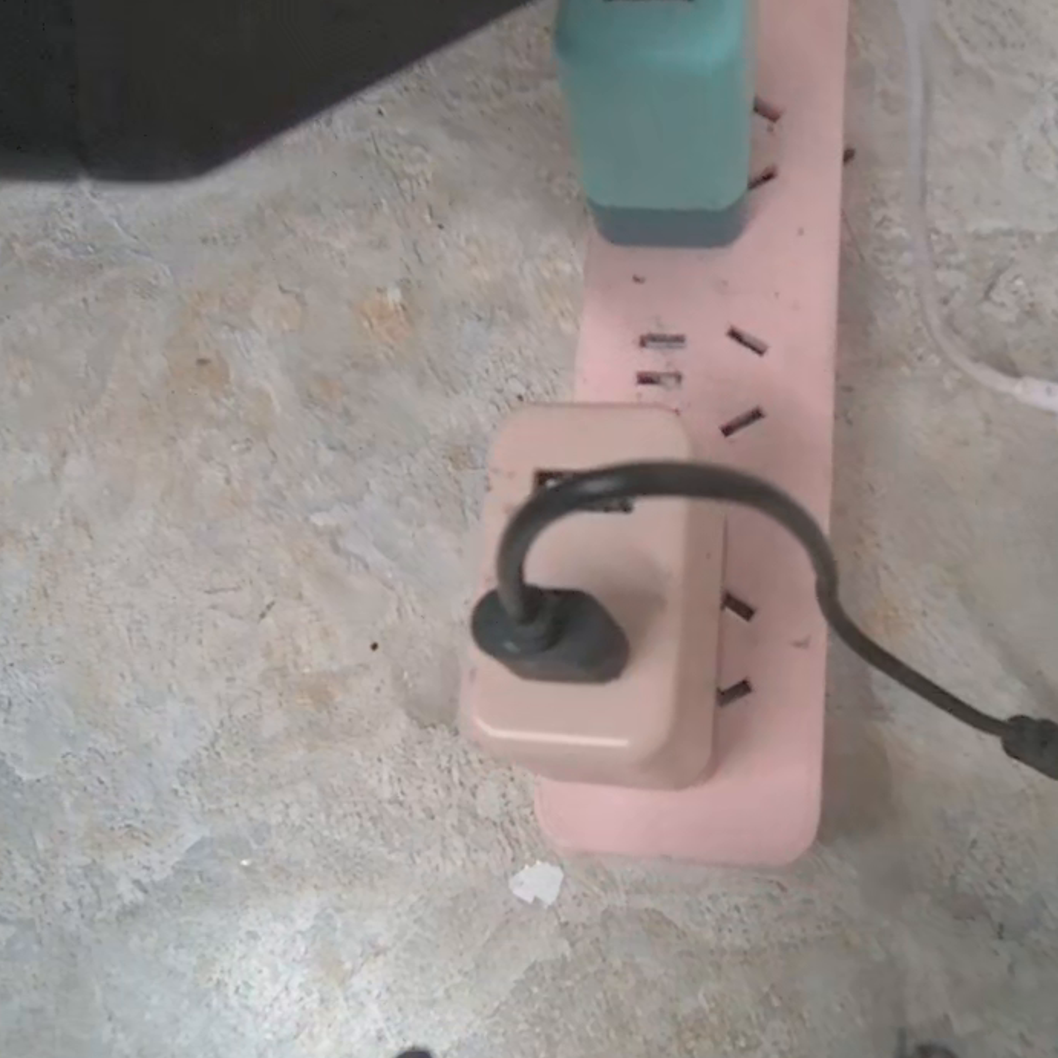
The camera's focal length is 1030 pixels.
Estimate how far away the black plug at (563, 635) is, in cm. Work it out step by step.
True span ≈ 1.8 cm
Endpoints: (470, 628), (627, 641)
Apparent span = √((627 − 470)² + (641 − 628)²) = 158 px
Distance = focal length × true span ÷ apparent span = 1030 × 1.8 ÷ 158 = 11.7 cm
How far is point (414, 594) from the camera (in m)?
0.198
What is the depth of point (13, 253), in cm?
23.2
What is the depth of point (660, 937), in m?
0.176
